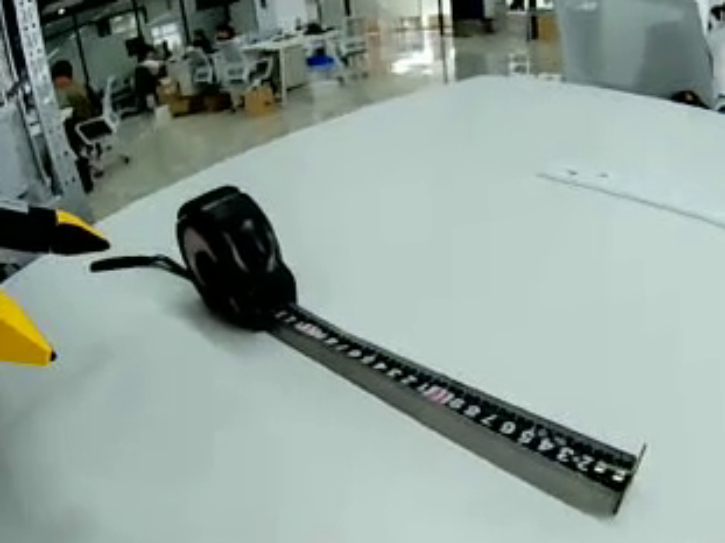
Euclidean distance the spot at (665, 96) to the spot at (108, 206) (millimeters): 3312
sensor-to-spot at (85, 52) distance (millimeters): 5060
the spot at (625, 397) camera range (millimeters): 220
